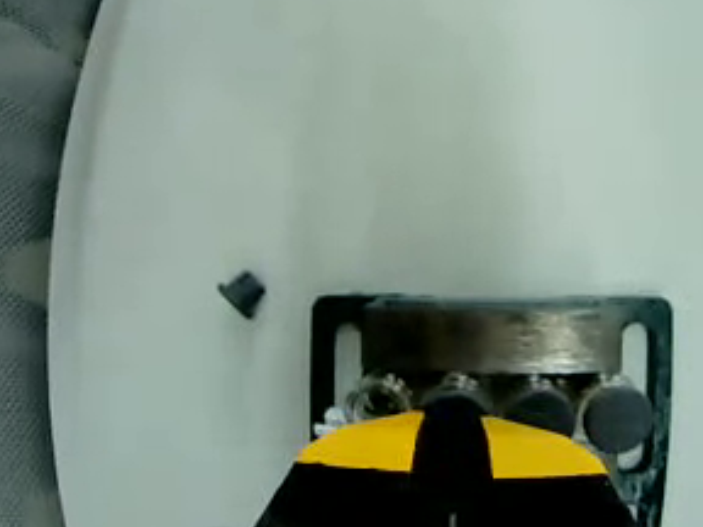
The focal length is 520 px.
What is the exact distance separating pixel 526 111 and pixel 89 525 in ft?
1.013

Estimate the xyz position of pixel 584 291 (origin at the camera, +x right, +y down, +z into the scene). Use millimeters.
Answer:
(87, 13, 183)

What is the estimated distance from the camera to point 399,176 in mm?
205

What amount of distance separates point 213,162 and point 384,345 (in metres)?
0.123

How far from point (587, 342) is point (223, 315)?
0.483 ft

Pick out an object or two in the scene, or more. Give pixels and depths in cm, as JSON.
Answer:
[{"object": "small dark vise", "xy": [489, 337], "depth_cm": 14.9}, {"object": "dark stopper", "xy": [616, 413], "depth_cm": 12.1}]

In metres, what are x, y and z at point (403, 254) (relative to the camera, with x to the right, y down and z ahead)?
(0.020, -0.003, 0.202)

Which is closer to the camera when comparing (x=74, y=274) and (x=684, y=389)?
(x=684, y=389)

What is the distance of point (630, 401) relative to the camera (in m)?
0.120

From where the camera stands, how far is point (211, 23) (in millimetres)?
236

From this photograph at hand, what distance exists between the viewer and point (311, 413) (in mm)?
204

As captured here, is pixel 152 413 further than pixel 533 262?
Yes

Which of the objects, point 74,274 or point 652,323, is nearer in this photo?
point 652,323

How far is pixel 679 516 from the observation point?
0.544 ft

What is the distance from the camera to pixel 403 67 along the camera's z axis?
0.682ft

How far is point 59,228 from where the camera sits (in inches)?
9.89

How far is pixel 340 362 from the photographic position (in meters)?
0.204

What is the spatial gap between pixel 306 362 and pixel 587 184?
0.436 ft
